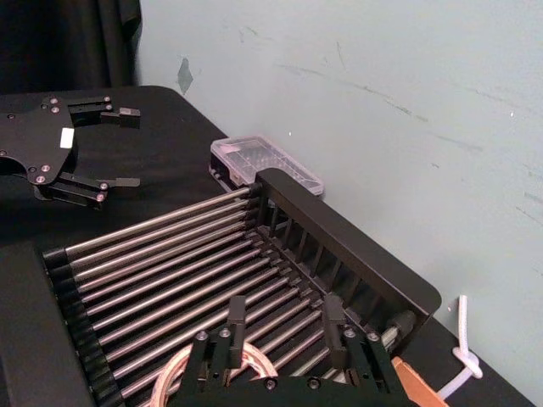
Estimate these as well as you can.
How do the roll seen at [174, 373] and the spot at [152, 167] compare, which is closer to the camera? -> The roll seen at [174, 373]
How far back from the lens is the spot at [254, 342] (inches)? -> Roughly 11.5 inches
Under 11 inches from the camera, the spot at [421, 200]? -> No
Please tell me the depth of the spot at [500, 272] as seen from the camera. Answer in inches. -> Roughly 11.4 inches
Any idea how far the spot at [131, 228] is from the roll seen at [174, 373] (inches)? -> Roughly 4.8 inches
